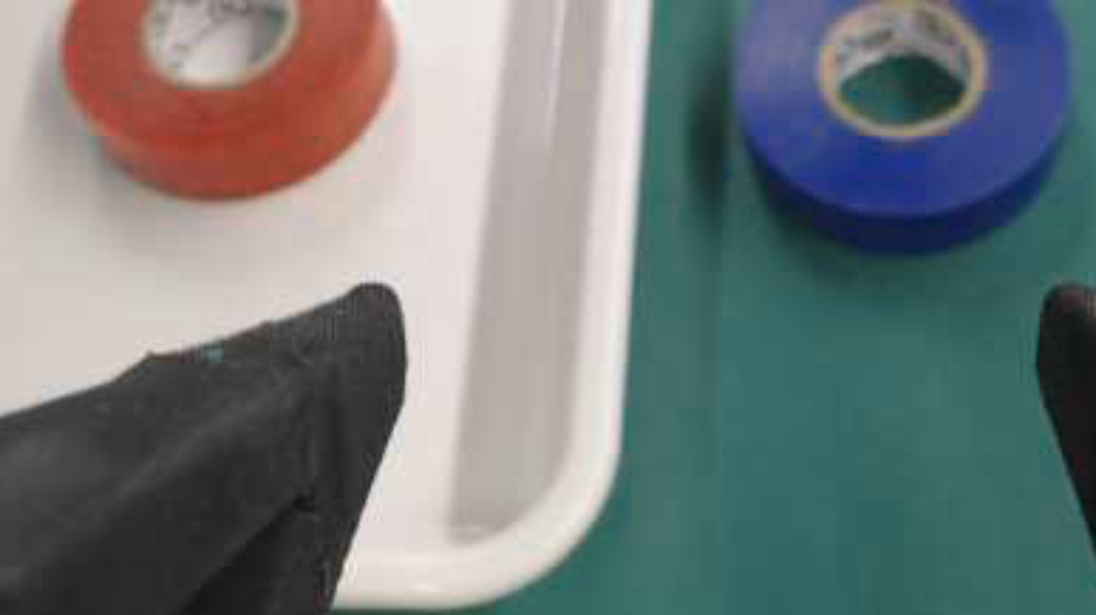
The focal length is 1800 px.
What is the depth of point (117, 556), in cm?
10.7
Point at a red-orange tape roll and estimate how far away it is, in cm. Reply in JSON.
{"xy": [227, 58], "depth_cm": 43.4}
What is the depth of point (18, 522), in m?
0.103
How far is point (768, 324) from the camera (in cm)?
39.5
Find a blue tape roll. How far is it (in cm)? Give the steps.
Pixel: (887, 188)
Edge pixels: (737, 92), (1069, 92)
Apparent size = 1069 - 737 = 332 px
Actual size: about 7.3 cm
Depth = focal length * actual size / apparent size = 1800 * 7.3 / 332 = 39.6 cm
